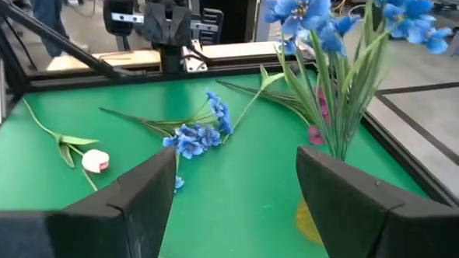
**If the camera pans steadily, which direction, right or left, makes the yellow vase seen at 306,224 drop out of view soonest? Answer in JSON.**
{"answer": "left"}

**If you walked around to the far side and faced the camera, would the leaf seen at 67,139 be on your left or right relative to the yellow vase seen at 306,224? Answer in JSON.**
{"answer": "right"}

